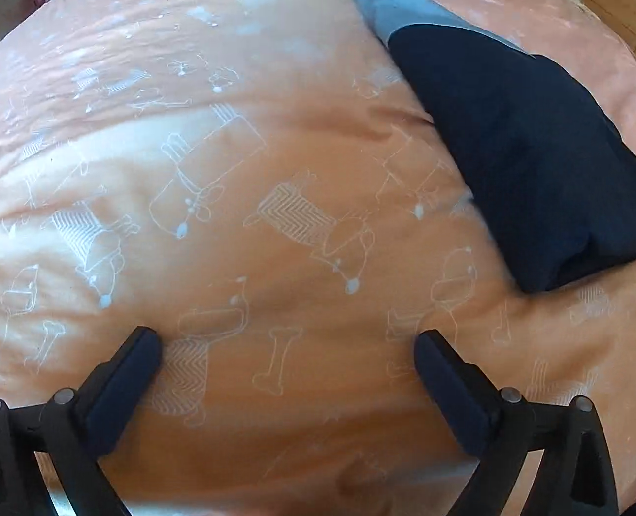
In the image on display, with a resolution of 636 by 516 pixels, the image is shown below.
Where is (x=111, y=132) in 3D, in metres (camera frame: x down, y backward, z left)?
(-0.078, -0.146, 0.127)

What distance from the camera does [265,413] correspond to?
0.306ft

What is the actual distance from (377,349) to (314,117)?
0.426 ft

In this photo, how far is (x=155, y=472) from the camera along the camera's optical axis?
77mm

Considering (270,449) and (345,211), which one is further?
(345,211)

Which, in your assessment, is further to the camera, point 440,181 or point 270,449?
point 440,181

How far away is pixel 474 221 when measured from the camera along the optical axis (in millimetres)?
142

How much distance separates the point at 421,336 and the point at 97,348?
0.123 m

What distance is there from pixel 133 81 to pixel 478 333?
272 mm

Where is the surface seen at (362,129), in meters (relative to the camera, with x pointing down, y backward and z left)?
(-0.074, -0.165, -0.027)

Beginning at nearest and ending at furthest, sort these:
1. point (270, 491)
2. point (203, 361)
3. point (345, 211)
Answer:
point (270, 491) → point (203, 361) → point (345, 211)

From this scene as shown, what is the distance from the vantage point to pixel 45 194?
0.397 ft

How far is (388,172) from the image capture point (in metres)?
0.151

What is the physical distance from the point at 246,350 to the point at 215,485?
52 mm

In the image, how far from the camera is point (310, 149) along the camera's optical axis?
15.3 cm

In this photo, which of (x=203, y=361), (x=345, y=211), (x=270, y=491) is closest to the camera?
(x=270, y=491)

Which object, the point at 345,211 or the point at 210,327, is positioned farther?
the point at 345,211

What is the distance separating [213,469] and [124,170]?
0.485 ft

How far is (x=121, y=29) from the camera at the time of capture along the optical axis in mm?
211

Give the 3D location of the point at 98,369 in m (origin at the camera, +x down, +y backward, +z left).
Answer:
(0.035, -0.070, 0.065)

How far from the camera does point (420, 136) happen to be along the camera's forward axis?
0.554 ft

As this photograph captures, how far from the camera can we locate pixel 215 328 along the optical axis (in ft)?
0.348

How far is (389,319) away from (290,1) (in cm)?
34.7
